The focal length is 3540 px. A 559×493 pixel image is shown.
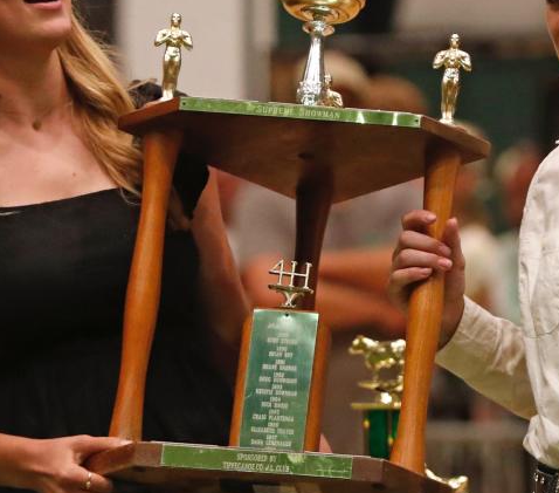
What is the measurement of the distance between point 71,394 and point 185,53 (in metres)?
6.47

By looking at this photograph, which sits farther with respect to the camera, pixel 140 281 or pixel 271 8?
pixel 271 8

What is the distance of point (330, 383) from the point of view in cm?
832

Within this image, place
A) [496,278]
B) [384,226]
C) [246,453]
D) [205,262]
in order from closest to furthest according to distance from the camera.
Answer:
[246,453], [205,262], [384,226], [496,278]

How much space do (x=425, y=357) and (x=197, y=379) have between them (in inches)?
16.0

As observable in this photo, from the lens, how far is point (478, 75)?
1991 cm

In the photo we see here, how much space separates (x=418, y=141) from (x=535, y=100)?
15.4 metres

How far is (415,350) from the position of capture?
445 centimetres

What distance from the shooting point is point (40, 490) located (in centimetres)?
432

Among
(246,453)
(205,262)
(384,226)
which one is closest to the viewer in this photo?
(246,453)

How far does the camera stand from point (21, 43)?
469cm

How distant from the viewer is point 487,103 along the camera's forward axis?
65.5ft

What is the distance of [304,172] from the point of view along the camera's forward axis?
4838 mm

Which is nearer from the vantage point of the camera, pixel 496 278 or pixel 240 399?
pixel 240 399

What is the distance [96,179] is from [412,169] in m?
0.42

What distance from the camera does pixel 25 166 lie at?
464cm

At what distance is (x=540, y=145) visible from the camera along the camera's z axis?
1949 centimetres

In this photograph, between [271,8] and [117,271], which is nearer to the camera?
[117,271]

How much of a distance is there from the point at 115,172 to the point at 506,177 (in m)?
9.27

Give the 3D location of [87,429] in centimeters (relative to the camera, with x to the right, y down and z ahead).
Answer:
(-25, 23, 453)

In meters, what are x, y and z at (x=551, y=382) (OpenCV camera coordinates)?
(0.34, 0.17, 4.47)

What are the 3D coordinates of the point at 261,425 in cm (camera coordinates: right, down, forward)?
(-2, 22, 427)

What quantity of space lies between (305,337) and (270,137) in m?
0.28
